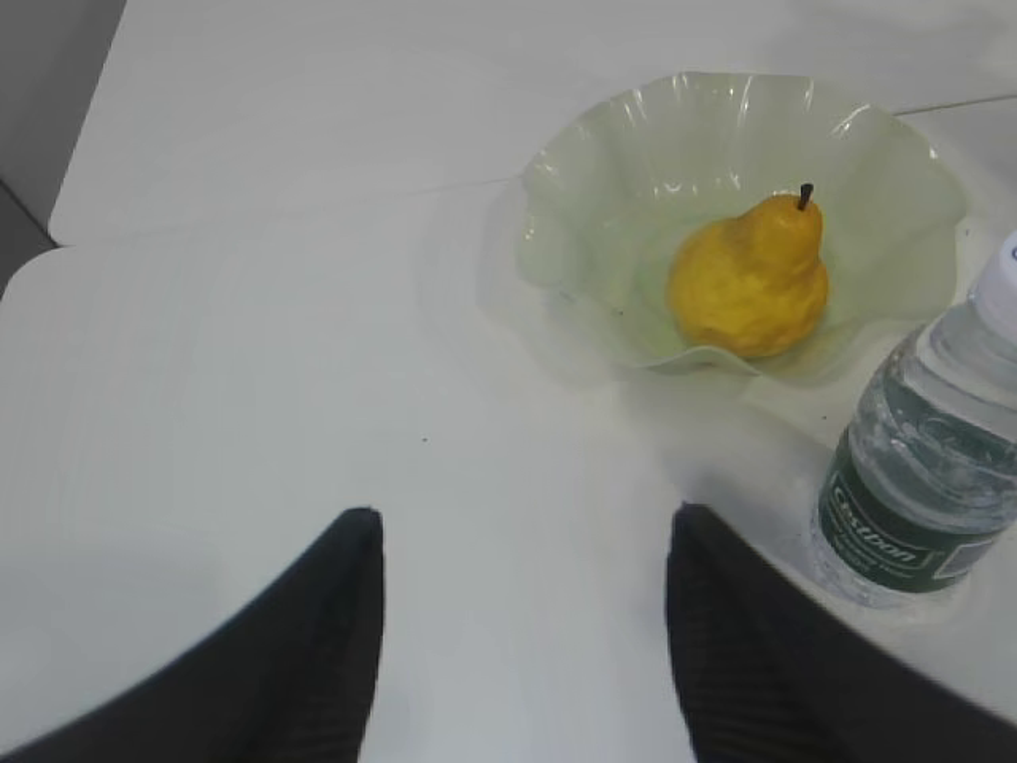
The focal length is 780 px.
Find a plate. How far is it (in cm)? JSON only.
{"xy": [593, 191], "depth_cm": 45.0}
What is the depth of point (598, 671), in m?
0.315
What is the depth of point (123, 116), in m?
0.594
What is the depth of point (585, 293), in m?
0.406
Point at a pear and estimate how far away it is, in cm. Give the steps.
Pixel: (750, 283)
Edge pixels: (675, 319), (820, 256)
Apparent size = √((820 - 675)² + (319 - 256)²) = 158 px
Actual size ≈ 7.0 cm
Distance = focal length × actual size / apparent size = 780 × 7.0 / 158 = 34.6 cm
